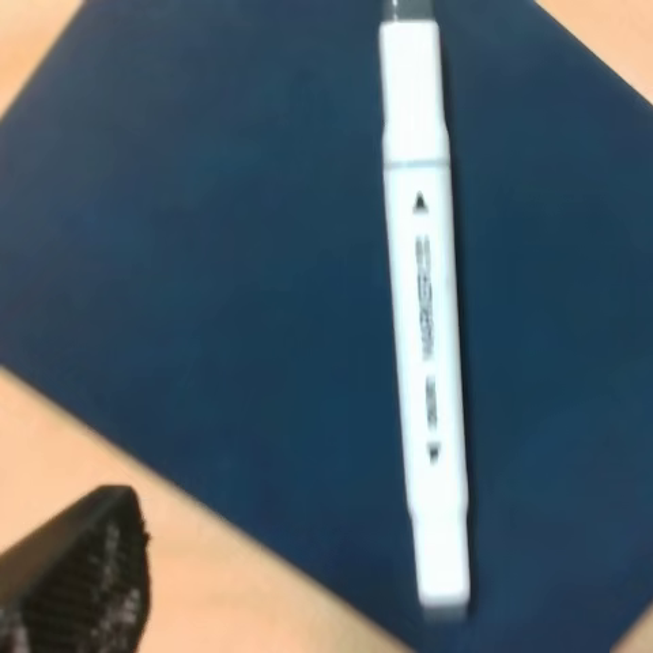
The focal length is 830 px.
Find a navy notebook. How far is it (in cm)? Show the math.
Position in the image: (219, 272)
Edge pixels: (238, 525), (576, 38)
Apparent size = √((576 − 238)² + (525 − 38)²) = 593 px
Real size ≈ 14.9 cm
Distance = focal length × real size / apparent size = 830 × 14.9 / 593 = 20.9 cm
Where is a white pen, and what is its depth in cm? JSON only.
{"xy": [425, 313], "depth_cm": 19.1}
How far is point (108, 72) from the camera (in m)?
0.196
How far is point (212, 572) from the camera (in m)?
0.233
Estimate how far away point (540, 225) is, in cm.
20.3
